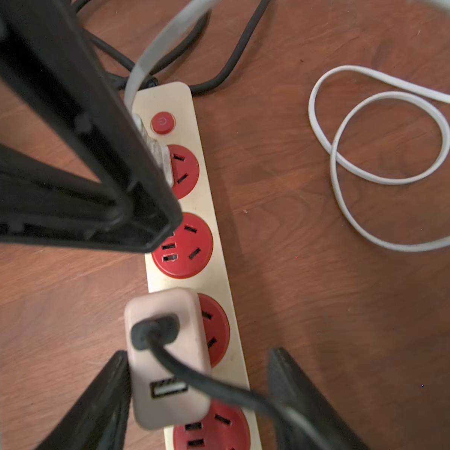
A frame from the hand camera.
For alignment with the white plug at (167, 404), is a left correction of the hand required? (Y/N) Y
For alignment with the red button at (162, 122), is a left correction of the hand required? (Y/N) Y
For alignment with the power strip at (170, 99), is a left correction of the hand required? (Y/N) Y
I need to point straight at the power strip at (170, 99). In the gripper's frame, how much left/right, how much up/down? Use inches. 0.9in left; 3.2in up
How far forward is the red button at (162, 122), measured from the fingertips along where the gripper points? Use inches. Approx. 4.3in
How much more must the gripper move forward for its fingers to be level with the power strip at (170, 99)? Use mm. Approx. 122mm
